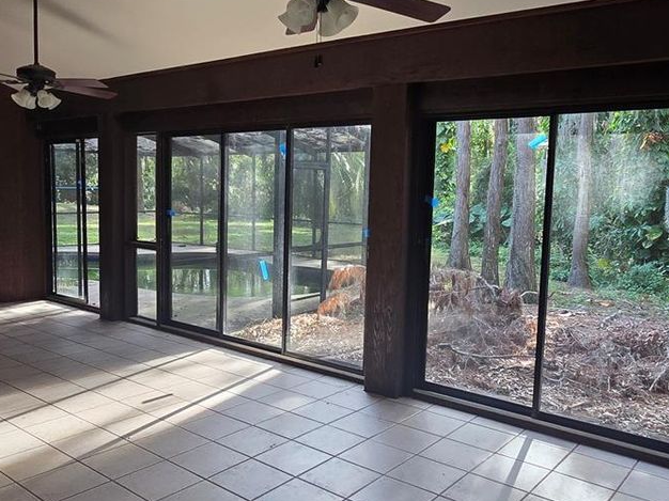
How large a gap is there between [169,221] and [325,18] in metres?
4.28

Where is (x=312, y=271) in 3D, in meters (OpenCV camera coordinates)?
(-0.20, 0.19, 5.22)

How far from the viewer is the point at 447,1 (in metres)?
3.57

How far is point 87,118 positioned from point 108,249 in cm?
161

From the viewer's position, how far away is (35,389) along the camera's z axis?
436 centimetres

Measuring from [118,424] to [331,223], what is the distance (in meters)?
2.33

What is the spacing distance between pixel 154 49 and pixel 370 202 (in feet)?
8.12

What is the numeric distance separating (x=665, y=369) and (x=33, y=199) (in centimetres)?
731

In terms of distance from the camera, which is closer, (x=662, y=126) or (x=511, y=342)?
(x=662, y=126)

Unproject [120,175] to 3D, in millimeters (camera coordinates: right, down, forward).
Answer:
(-2406, -839, 6475)

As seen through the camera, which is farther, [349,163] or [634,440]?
[349,163]

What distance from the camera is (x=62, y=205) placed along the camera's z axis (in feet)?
24.6

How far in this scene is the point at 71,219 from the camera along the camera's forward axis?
7377mm

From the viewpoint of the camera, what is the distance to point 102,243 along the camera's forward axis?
6647 mm

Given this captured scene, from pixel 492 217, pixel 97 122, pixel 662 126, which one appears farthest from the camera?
pixel 97 122

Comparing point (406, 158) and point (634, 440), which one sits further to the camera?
point (406, 158)

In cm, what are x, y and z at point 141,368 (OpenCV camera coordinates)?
(-166, 101, 497)

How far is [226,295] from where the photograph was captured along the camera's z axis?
5865 mm

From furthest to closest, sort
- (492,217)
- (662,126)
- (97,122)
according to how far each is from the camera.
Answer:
1. (97,122)
2. (492,217)
3. (662,126)

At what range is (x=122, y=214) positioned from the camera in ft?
21.5

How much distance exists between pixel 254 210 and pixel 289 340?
128 cm

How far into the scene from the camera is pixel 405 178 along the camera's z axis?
4.27 meters

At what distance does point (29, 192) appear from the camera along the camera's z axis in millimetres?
7511
